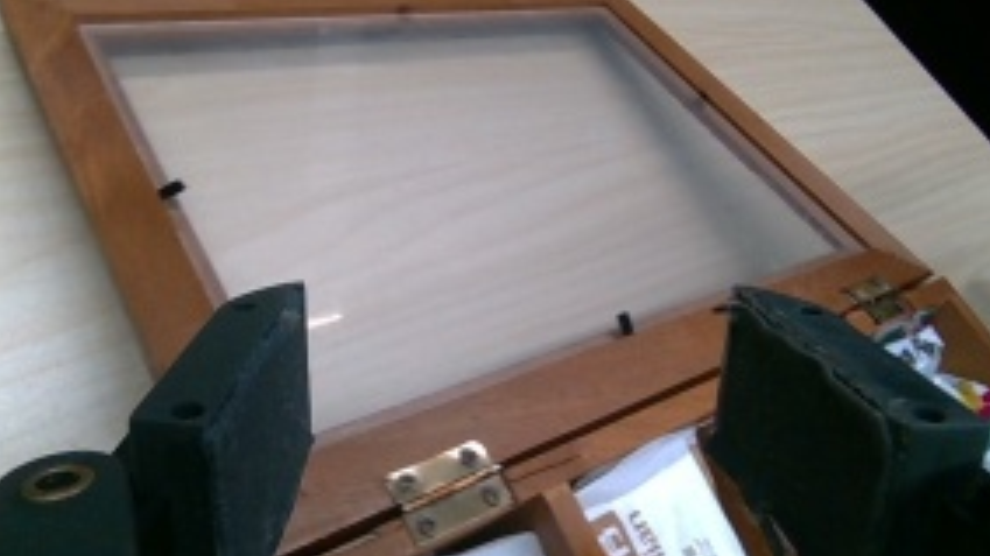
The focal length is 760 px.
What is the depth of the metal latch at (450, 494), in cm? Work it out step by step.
Real size ≈ 1.6 cm
Edges: (435, 455), (464, 529)
Apparent size = √((464 − 435)² + (529 − 455)²) = 79 px
Depth = focal length × real size / apparent size = 760 × 1.6 / 79 = 15.4 cm
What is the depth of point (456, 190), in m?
0.27
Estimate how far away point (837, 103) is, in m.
0.42
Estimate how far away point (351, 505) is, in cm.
14.8
